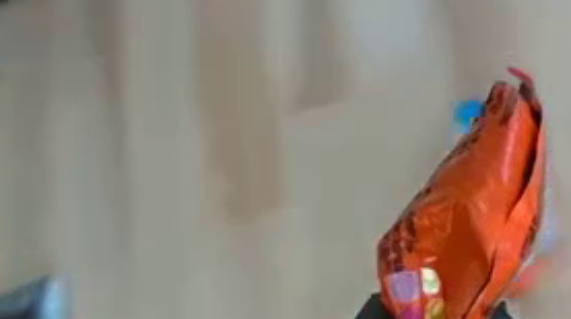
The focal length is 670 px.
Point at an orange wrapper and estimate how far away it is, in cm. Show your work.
Position in the image: (458, 241)
Edges: (384, 234), (512, 281)
Apparent size = √((512 - 384)² + (281 - 234)²) = 136 px
Actual size ≈ 2.0 cm
Distance from the camera = focal length · actual size / apparent size = 670 · 2.0 / 136 = 9.9 cm
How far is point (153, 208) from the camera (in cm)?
34.8
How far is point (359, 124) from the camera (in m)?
0.327
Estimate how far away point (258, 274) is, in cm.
32.1
